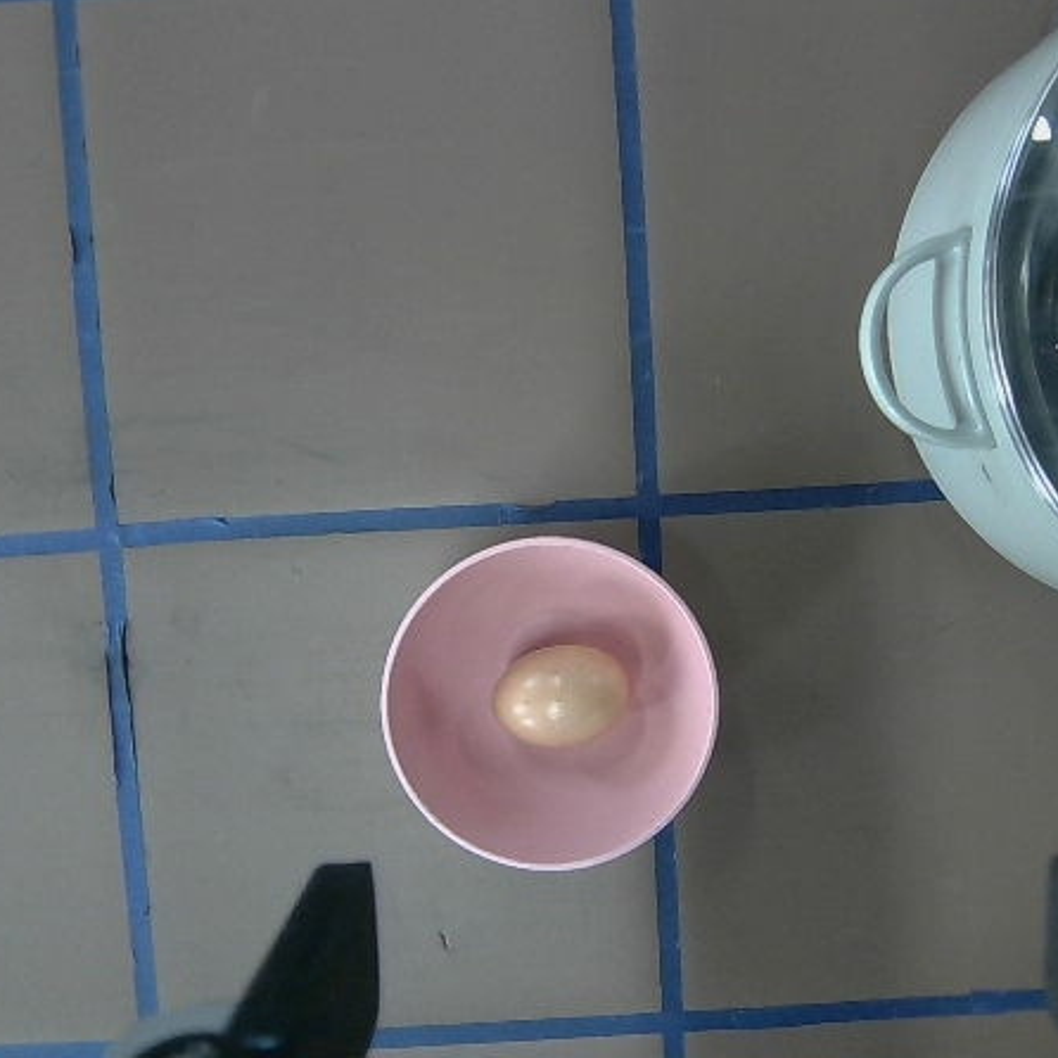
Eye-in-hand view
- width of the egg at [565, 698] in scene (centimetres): 6
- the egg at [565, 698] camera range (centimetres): 47
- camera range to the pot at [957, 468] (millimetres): 410
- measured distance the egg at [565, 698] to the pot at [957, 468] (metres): 0.19
